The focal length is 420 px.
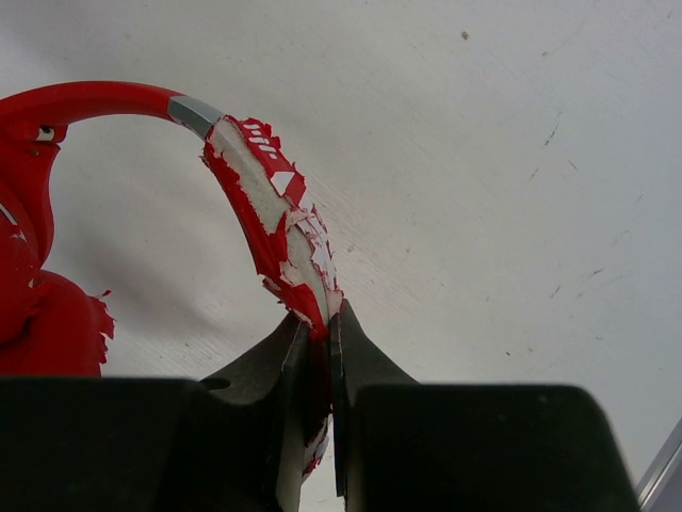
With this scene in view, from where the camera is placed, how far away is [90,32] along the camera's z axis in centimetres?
29.0

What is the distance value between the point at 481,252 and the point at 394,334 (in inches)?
3.96

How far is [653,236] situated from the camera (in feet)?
1.251

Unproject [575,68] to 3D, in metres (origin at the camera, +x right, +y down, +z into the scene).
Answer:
(0.204, -0.168, 0.358)

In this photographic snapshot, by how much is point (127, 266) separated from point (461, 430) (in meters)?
0.316

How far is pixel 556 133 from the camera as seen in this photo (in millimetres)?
358

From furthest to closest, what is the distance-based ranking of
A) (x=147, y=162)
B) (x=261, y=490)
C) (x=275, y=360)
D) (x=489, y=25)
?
(x=489, y=25), (x=147, y=162), (x=275, y=360), (x=261, y=490)

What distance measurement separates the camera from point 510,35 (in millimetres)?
346

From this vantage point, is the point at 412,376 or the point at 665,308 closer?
the point at 412,376

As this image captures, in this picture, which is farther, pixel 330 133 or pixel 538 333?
pixel 538 333

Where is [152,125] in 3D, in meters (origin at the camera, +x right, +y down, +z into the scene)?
(-0.136, -0.099, 0.300)

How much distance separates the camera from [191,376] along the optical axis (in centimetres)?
31.4

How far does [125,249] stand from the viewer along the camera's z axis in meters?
0.301

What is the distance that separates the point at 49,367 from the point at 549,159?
376mm

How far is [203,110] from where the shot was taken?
0.115 meters

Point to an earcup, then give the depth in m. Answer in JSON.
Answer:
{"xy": [31, 308], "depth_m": 0.152}

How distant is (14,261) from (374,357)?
0.131m

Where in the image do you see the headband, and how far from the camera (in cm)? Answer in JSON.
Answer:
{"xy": [279, 227], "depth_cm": 11.2}

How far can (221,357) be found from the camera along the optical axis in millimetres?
317
